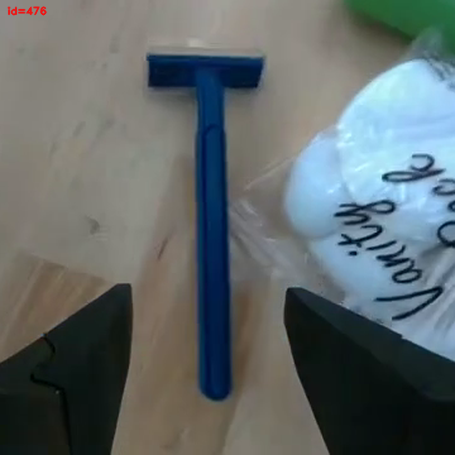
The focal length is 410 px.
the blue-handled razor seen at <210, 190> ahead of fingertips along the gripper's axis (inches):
1.2
